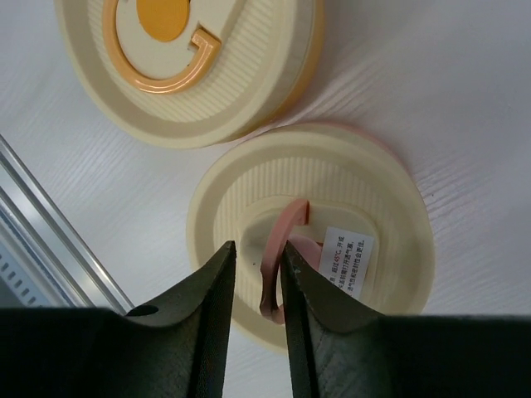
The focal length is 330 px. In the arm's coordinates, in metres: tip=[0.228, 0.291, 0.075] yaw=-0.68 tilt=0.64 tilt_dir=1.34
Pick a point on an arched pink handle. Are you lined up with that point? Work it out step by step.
Arched pink handle: at (294, 215)
Spot straight below the gripper: (260, 242)
Gap right in the image ≈ 0.018 m
Gap up in the image ≈ 0.020 m
Image right, in the arm's axes = (cos(yaw), sin(yaw)) = (cos(-0.68), sin(-0.68)) = (0.778, -0.629)
Image up, in the arm's axes = (-sin(yaw), cos(yaw)) = (0.629, 0.778)
Move = gap right × image right + gap up × image up = 0.018 × (0.778, -0.629) + 0.020 × (0.629, 0.778) = (0.027, 0.004) m
Target = tip + move = (0.228, 0.291) + (0.027, 0.004) = (0.255, 0.295) m
Distance to move = √(0.027² + 0.004²) = 0.027 m
Lined up (within 0.02 m)? 0.027 ≥ 0.02, so no
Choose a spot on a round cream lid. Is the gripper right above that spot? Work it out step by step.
Round cream lid: at (187, 74)
Spot straight below the gripper: (260, 242)
Gap right in the image ≈ -0.032 m
Gap up in the image ≈ 0.074 m
Image right, in the arm's axes = (cos(yaw), sin(yaw)) = (cos(-0.68), sin(-0.68)) = (0.778, -0.629)
Image up, in the arm's axes = (-sin(yaw), cos(yaw)) = (0.629, 0.778)
Move = gap right × image right + gap up × image up = -0.032 × (0.778, -0.629) + 0.074 × (0.629, 0.778) = (0.022, 0.078) m
Target = tip + move = (0.228, 0.291) + (0.022, 0.078) = (0.250, 0.369) m
Distance to move = √(0.022² + 0.078²) = 0.081 m
Lined up (within 0.02 m)? 0.081 ≥ 0.02, so no
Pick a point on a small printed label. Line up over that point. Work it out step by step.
Small printed label: at (347, 249)
Spot straight below the gripper: (260, 242)
Gap right in the image ≈ 0.039 m
Gap up in the image ≈ 0.004 m
Image right, in the arm's axes = (cos(yaw), sin(yaw)) = (cos(-0.68), sin(-0.68)) = (0.778, -0.629)
Image up, in the arm's axes = (-sin(yaw), cos(yaw)) = (0.629, 0.778)
Move = gap right × image right + gap up × image up = 0.039 × (0.778, -0.629) + 0.004 × (0.629, 0.778) = (0.033, -0.021) m
Target = tip + move = (0.228, 0.291) + (0.033, -0.021) = (0.261, 0.270) m
Distance to move = √(0.033² + (-0.021)²) = 0.039 m
Lined up before the move (within 0.02 m)? 0.039 ≥ 0.02, so no
